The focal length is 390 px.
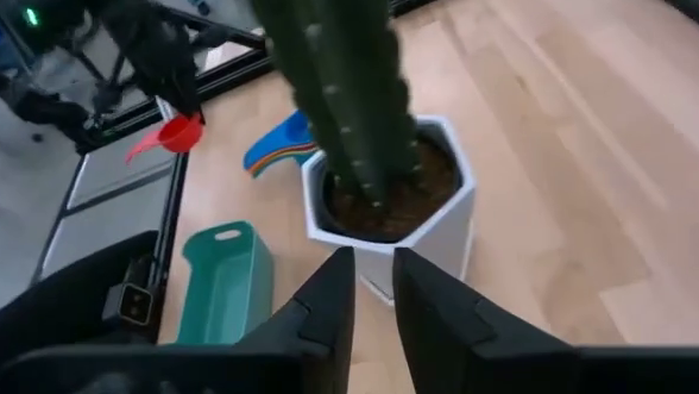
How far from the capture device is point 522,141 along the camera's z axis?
440mm

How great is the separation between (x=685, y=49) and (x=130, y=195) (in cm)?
203.1

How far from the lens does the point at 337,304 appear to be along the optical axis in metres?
0.07

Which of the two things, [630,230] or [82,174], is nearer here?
[630,230]

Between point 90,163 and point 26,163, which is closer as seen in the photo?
point 90,163

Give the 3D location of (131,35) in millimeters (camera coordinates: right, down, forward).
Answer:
(-239, -177, 411)

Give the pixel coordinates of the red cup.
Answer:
(175,136)

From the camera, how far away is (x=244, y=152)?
610 mm

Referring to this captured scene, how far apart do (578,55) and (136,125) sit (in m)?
0.78

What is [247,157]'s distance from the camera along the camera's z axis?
0.51 m

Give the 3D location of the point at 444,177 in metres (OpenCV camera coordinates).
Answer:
(0.074, -0.015, 0.305)

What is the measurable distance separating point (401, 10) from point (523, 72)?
10.48 inches

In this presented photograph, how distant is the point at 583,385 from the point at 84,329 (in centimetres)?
70.6

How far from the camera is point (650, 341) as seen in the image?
0.983 feet

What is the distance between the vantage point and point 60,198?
2.03m

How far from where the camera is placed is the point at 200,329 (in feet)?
1.45

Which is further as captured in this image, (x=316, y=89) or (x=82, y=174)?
(x=82, y=174)

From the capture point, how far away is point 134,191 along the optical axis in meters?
1.86
